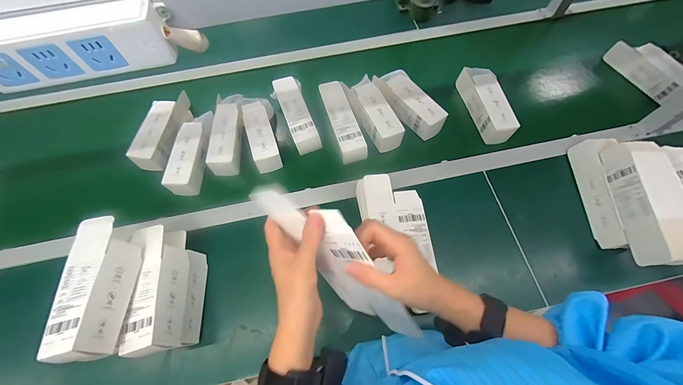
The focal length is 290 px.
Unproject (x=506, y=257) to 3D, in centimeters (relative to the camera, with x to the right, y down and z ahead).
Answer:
(34.1, 13.4, 60.6)

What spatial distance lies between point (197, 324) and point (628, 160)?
0.869m

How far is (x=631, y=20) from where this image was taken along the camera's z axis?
92.8cm

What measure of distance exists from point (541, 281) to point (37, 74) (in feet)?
2.578

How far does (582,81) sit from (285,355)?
106.4 centimetres

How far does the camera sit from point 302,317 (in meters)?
0.298

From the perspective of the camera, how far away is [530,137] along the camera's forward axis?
107.6cm

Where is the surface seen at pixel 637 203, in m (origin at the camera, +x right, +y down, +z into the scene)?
(0.543, 0.020, 0.538)

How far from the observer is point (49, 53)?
26.4cm

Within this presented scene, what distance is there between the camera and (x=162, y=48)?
0.278 meters

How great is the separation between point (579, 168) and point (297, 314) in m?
0.701

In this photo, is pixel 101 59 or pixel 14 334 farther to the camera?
pixel 14 334

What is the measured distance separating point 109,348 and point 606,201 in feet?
2.966

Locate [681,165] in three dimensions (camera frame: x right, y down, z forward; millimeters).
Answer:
(646, -52, 556)

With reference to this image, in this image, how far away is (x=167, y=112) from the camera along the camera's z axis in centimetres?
71.2

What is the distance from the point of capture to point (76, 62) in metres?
0.274

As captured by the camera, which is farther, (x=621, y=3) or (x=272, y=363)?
(x=621, y=3)

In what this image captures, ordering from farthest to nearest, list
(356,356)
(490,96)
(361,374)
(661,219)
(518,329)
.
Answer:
(490,96)
(661,219)
(356,356)
(361,374)
(518,329)

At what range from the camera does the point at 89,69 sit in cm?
28.3

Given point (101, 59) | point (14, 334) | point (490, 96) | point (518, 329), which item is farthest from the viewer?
point (14, 334)

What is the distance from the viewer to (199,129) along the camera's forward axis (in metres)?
0.683

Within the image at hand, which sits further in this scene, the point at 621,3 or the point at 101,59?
the point at 621,3

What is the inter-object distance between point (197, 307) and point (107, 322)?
14.7 centimetres
